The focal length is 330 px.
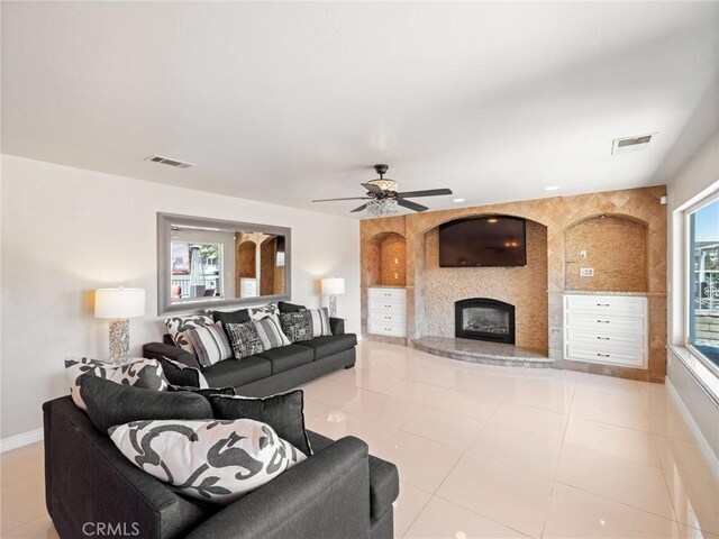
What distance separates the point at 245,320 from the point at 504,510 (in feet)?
10.4

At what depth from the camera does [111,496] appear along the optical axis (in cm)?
120

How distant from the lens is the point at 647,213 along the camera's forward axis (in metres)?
4.22

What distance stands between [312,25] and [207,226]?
11.1 ft

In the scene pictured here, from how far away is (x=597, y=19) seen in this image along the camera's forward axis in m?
1.36

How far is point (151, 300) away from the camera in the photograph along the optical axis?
373cm

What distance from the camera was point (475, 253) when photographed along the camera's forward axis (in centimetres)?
581

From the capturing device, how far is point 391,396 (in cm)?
382

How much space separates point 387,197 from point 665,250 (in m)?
3.59

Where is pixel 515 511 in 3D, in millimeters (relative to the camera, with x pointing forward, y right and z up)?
(2027, 943, -1467)

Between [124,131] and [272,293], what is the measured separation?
3.06m

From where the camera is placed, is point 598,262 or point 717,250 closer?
point 717,250

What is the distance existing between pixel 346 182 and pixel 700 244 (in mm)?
3563

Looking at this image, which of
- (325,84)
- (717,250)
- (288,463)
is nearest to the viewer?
(288,463)

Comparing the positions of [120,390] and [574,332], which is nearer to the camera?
[120,390]

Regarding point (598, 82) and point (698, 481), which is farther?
point (698, 481)

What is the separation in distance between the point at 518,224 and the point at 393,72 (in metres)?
4.42

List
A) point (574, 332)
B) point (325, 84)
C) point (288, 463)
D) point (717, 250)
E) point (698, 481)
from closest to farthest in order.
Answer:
point (288, 463) < point (325, 84) < point (698, 481) < point (717, 250) < point (574, 332)

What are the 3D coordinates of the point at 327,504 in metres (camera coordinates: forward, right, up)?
(1.20, -0.11, -0.84)

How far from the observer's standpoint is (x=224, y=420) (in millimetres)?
1298

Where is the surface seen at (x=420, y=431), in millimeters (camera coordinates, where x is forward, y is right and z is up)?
(3010, 551, -1460)

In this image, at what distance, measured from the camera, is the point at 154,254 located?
3.75 m

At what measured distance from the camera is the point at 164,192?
384 centimetres
